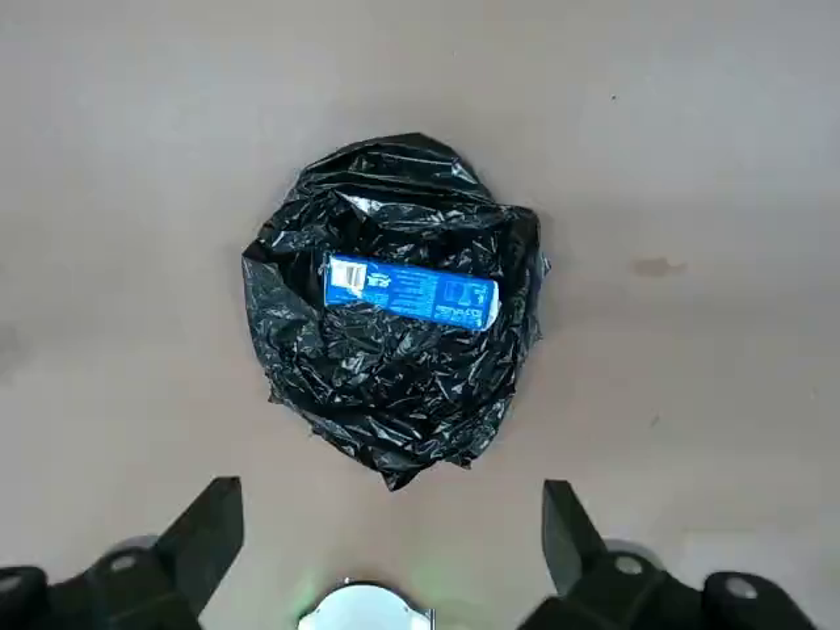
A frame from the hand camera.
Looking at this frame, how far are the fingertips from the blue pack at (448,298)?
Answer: About 39.0 centimeters straight-line.
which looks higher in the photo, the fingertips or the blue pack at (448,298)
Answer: The blue pack at (448,298) is higher in the photo.
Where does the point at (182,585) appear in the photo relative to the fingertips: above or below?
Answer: In the photo, the point at (182,585) is below the fingertips.
